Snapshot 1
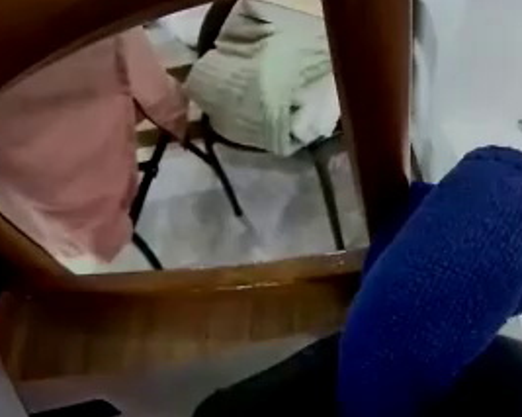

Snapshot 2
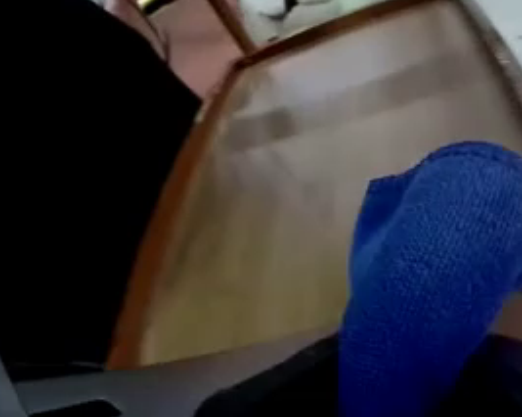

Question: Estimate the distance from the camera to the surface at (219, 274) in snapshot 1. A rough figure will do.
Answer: 14 cm.

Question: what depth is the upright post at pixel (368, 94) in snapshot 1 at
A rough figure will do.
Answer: 6 cm.

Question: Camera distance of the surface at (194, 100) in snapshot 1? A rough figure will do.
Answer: 68 cm.

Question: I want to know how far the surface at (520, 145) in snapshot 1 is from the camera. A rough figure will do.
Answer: 41 cm.

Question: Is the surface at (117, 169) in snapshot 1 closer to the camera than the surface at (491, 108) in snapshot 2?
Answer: No.

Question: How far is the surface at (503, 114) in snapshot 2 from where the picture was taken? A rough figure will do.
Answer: 12 cm.

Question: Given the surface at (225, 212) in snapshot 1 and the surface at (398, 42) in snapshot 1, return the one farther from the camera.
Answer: The surface at (225, 212) in snapshot 1.

